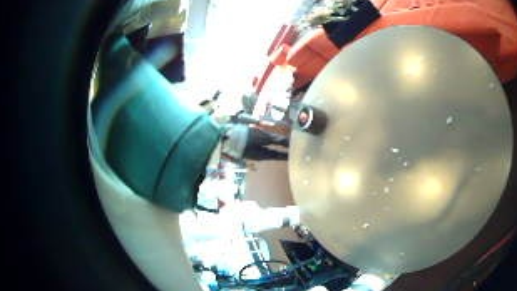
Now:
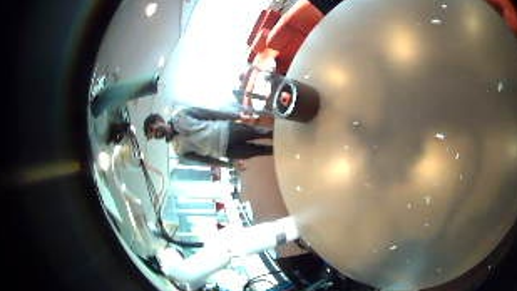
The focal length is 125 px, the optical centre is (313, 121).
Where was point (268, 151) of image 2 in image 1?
[279, 156]
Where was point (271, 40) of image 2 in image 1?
[291, 58]
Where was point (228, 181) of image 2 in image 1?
[233, 181]
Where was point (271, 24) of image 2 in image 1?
[291, 40]
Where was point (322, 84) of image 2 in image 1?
[332, 108]
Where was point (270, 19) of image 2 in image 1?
[290, 34]
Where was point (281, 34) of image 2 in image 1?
[301, 53]
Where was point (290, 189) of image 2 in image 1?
[299, 185]
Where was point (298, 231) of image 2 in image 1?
[300, 219]
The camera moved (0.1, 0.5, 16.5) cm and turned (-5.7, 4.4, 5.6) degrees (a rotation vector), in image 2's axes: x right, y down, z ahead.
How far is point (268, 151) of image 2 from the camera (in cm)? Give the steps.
In image 1: (279, 156)
Lens distortion: small
Corrected for the turn = (279, 156) rotated by (5.7, -4.4, -5.6) degrees = (272, 147)
Disparity in x = 272 - 268 = 4 px, too small to triangulate
Depth by eye ≈ 126.4 cm
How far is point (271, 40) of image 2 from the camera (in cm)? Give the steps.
In image 1: (291, 58)
Lens distortion: too large to triangulate
Depth by eye ≈ 134.9 cm
